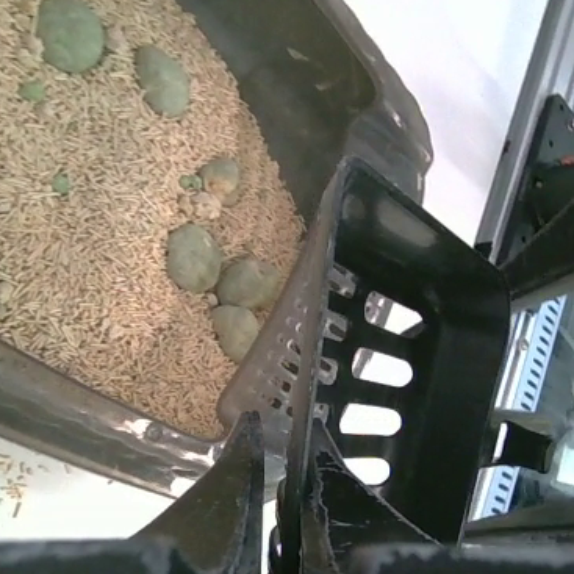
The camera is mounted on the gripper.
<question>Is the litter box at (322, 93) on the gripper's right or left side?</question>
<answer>Right.</answer>
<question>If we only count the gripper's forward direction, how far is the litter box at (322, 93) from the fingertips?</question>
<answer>272 mm.</answer>
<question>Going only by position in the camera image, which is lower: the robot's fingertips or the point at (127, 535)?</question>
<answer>The point at (127, 535).</answer>
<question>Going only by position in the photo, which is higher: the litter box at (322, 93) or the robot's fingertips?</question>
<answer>The litter box at (322, 93).</answer>
